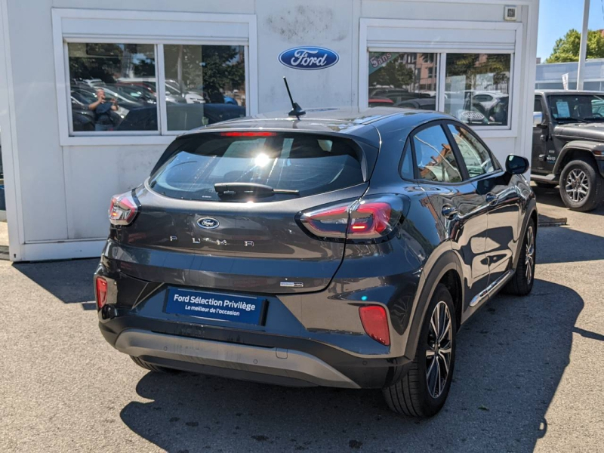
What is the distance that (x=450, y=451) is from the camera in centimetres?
335

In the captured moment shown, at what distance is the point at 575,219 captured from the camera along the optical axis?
33.6 ft

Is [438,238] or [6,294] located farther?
[6,294]

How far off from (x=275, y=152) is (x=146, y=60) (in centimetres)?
480

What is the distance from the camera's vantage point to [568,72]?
137 ft

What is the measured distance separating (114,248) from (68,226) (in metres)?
4.36

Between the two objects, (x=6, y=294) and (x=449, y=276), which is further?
(x=6, y=294)

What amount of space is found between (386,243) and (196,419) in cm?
150

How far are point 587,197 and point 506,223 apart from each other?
632 cm

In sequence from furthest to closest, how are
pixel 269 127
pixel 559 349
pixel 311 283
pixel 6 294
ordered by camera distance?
pixel 6 294 → pixel 559 349 → pixel 269 127 → pixel 311 283

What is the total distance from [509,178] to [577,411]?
6.87ft

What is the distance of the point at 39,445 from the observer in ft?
11.2

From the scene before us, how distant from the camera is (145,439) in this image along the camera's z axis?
348 centimetres

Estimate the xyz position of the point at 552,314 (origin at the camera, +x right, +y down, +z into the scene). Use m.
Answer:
(2.09, 0.73, 5.54)

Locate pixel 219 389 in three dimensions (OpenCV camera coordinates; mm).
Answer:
(-512, 1008, 4117)

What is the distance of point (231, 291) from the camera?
10.8 feet

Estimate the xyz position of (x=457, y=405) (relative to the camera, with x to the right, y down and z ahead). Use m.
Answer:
(0.91, 1.04, 3.86)

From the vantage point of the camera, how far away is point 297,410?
3822 mm

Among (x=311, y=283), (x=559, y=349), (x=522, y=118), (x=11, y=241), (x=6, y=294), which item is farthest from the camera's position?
(x=522, y=118)

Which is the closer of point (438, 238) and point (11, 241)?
point (438, 238)

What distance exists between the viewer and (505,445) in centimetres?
339

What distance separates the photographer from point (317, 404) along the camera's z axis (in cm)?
390

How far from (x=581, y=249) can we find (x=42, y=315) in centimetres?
613
